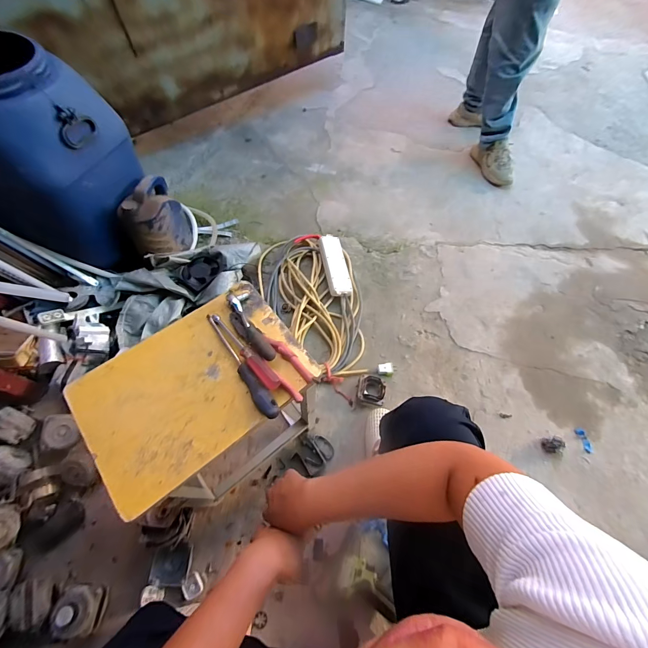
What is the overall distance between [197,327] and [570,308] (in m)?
1.190

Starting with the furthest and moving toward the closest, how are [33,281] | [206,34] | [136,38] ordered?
1. [206,34]
2. [136,38]
3. [33,281]

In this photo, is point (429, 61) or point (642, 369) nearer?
point (642, 369)

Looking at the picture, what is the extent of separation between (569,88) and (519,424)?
182.9 cm

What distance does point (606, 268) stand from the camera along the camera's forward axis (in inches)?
47.23

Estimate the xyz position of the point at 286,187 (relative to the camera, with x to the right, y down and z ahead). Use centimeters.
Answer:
(-16.1, -58.3, 140.0)

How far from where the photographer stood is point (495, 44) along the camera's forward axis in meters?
1.218

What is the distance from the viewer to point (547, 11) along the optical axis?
1.052 metres

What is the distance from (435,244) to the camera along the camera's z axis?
1271 millimetres

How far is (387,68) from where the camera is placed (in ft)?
5.912

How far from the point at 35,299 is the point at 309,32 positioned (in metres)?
1.496

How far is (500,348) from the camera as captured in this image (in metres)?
1.056

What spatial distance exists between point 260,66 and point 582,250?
1.529 metres

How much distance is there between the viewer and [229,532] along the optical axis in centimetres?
82.0

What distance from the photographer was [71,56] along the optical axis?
101.8 cm

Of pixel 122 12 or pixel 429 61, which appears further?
pixel 429 61

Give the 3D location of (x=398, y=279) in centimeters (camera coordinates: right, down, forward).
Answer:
(26.5, -15.7, 116.3)

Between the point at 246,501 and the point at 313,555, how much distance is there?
0.205 meters

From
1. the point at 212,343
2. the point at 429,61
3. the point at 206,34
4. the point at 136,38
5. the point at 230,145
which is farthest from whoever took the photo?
the point at 429,61

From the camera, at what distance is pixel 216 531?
815 millimetres

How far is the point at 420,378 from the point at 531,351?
0.379 metres

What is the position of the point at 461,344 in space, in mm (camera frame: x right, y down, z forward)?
(446, 66, 1067)
